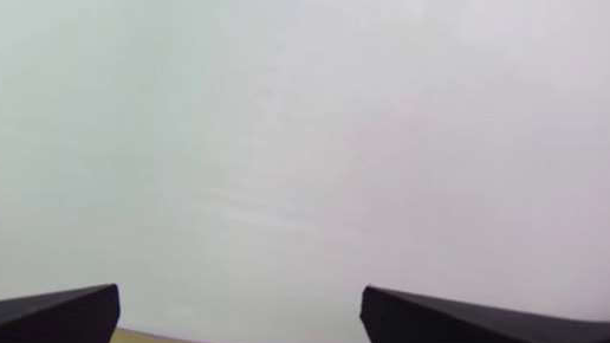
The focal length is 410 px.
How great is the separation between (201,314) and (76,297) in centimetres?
56.0

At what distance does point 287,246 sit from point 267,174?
0.379ft

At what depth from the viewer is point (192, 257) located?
21.01 inches

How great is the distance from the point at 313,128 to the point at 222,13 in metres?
0.166

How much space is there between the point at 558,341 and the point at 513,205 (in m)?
0.611

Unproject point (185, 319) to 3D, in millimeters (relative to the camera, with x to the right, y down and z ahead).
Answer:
(-183, 233, 592)

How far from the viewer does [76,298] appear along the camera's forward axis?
7.4cm

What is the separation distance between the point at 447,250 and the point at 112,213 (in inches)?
19.23

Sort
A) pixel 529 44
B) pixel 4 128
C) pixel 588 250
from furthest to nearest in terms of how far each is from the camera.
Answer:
pixel 588 250 → pixel 529 44 → pixel 4 128

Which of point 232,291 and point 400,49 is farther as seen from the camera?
point 232,291

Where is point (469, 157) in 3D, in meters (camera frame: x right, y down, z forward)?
(0.226, -0.020, 0.528)

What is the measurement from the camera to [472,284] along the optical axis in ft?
2.151

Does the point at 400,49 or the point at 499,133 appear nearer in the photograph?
the point at 400,49

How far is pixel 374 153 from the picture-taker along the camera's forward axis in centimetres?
50.1

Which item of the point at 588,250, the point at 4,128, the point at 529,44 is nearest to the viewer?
the point at 4,128

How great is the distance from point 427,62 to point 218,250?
1.180 feet

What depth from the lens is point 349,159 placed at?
0.500 m

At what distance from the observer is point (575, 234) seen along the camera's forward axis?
0.655 m

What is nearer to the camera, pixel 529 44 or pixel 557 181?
pixel 529 44

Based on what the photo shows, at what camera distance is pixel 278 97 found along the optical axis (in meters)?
0.449

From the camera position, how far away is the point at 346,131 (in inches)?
18.98

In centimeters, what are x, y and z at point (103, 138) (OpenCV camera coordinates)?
(-23.3, -4.0, 43.6)

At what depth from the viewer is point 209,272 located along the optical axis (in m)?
0.551
